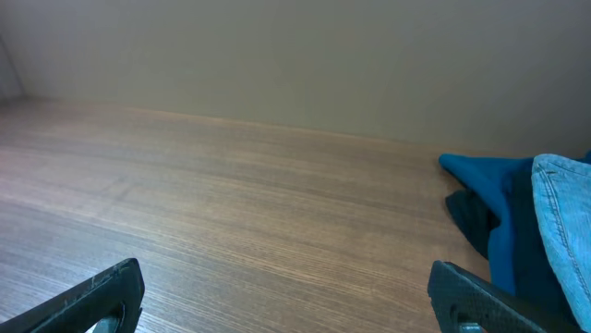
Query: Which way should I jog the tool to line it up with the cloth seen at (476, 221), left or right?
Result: Right
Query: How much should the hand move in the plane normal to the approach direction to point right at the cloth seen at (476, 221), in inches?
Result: Right 9.0 inches; down 5.7 inches
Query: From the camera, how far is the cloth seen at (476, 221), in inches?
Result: About 14.6 inches
